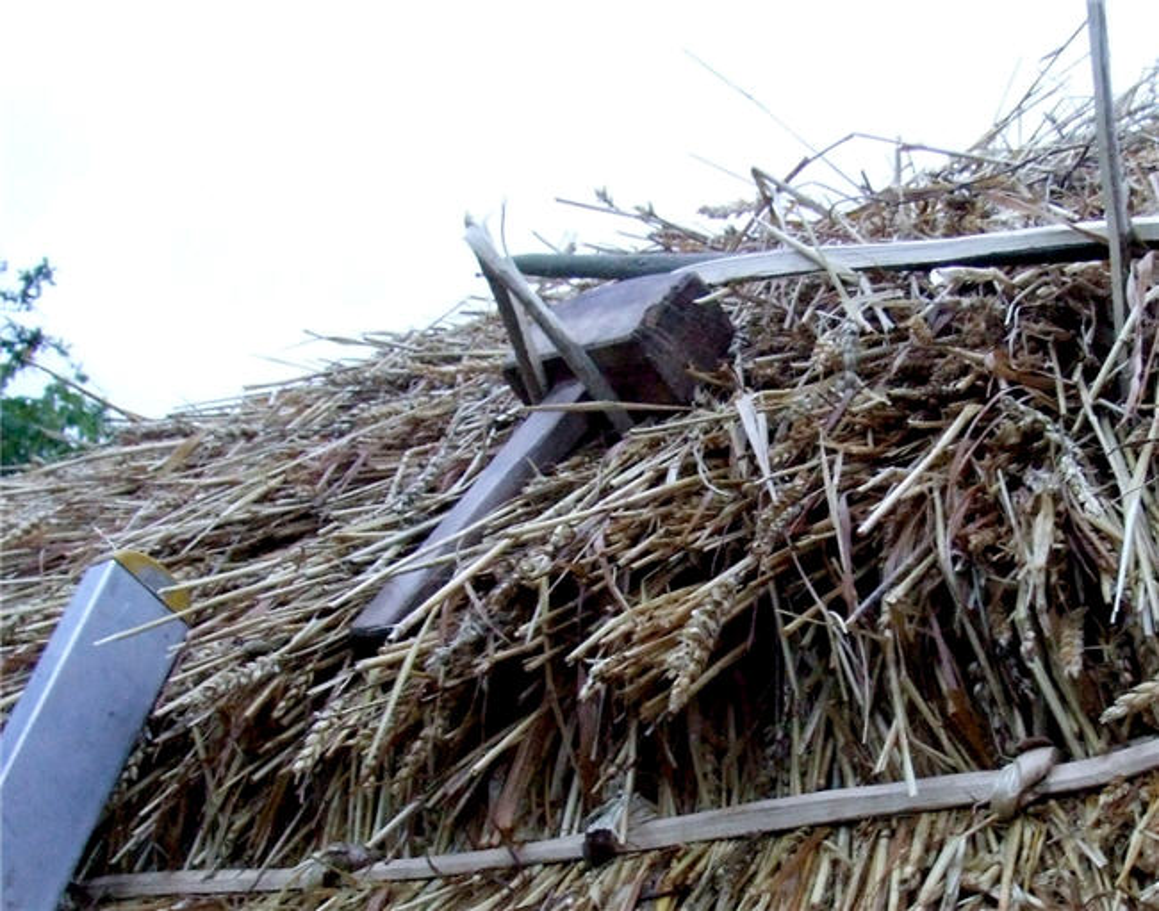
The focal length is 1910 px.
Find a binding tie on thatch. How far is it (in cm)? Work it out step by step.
Position in the image: (1020, 781)
Opposite edges: (994, 813), (1051, 747)
Span in pixels = √((1051 - 994)² + (813 - 747)²) = 87 px
Physical span ≈ 6.0 cm
Distance from the camera = focal length · physical span / span in pixels = 1910 · 6.0 / 87 = 131.7 cm
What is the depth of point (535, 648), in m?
1.55
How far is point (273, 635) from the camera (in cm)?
173.7
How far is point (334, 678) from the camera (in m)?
1.67
